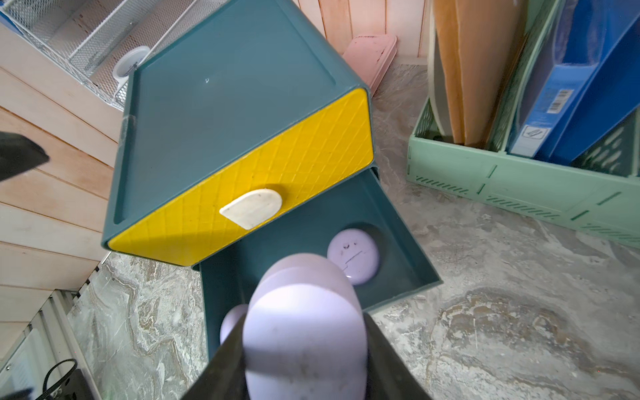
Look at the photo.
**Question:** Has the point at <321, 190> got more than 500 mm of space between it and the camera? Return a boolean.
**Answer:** false

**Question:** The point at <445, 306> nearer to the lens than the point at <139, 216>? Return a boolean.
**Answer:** false

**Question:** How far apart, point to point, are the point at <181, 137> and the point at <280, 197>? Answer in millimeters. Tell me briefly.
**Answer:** 89 mm

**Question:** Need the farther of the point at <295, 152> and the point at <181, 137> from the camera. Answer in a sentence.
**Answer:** My answer is the point at <181, 137>.

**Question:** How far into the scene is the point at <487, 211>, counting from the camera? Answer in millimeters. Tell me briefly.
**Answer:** Estimated at 275 mm.

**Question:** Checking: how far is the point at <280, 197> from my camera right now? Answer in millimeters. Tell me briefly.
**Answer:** Maybe 156 mm.

